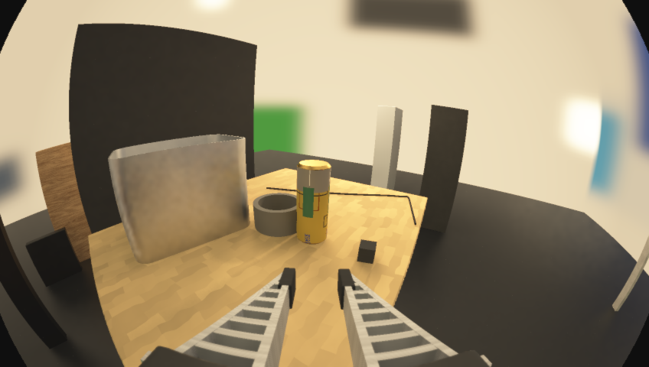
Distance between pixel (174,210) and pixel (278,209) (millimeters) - 216 mm
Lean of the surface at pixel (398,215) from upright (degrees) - 90°
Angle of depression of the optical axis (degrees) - 18°
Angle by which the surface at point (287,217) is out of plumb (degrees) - 0°
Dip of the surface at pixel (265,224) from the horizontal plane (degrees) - 90°
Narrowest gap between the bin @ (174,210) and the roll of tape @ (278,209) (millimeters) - 11 mm
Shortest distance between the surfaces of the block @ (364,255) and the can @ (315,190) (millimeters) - 63 mm
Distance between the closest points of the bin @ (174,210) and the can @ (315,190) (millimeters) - 101 mm
